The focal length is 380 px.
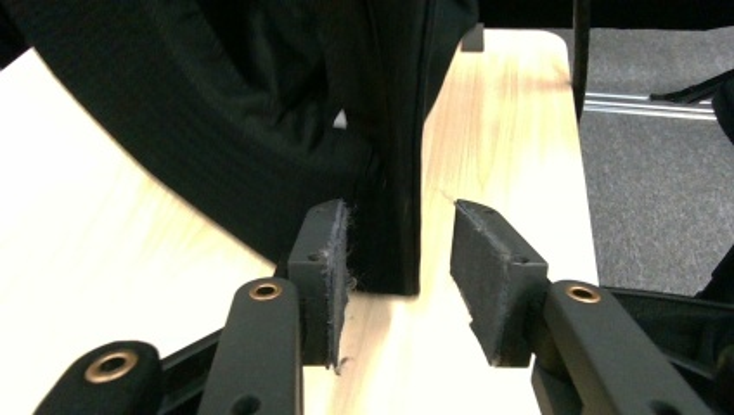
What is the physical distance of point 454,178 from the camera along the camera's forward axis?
26.9cm

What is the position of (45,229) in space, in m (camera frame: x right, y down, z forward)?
(-0.241, 0.016, 0.280)

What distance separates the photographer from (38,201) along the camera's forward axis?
0.297 m

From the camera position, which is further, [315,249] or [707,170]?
[707,170]

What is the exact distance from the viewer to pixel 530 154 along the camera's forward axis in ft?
0.905

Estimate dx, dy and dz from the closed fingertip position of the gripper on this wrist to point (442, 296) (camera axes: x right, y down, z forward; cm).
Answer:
(3.4, 4.4, 10.6)

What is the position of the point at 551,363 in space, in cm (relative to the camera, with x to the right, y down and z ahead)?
(3.4, 2.9, 7.0)

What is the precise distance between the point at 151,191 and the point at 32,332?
116 millimetres

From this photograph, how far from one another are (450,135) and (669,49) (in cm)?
166.8

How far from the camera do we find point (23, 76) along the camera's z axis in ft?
1.359

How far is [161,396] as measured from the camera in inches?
2.25

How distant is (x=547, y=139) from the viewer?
283 mm

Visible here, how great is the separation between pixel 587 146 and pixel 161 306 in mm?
1270

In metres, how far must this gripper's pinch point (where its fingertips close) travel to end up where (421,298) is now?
0.118

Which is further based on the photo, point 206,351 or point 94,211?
point 94,211

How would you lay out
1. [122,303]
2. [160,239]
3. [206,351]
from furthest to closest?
[160,239] > [122,303] > [206,351]

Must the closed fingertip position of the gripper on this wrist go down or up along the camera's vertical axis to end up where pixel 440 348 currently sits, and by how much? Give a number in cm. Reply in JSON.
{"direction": "down", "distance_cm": 6.9}

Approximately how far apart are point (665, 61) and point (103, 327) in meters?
1.834

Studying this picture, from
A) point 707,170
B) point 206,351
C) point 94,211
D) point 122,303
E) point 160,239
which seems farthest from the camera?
point 707,170

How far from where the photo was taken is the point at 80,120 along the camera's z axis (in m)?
0.357

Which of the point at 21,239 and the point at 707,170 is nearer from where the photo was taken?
the point at 21,239

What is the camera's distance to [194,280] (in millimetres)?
241

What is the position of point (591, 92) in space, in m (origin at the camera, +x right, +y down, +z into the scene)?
(0.793, -0.410, 1.323)

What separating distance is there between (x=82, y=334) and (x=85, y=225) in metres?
0.090

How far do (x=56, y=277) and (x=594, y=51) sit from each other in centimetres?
177.2

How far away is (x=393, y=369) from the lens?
0.653 ft

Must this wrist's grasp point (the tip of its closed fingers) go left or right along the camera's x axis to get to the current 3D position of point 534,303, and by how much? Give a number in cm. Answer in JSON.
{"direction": "right", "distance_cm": 2.5}
